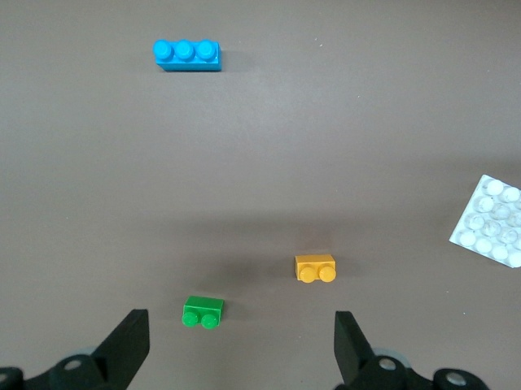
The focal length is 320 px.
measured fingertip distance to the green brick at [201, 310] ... 39.6 cm
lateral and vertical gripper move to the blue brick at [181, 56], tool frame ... left 10.9 cm, up 24.4 cm
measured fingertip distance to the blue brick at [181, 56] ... 41.7 cm
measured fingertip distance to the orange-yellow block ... 35.9 cm
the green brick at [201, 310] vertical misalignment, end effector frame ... down 15.8 cm
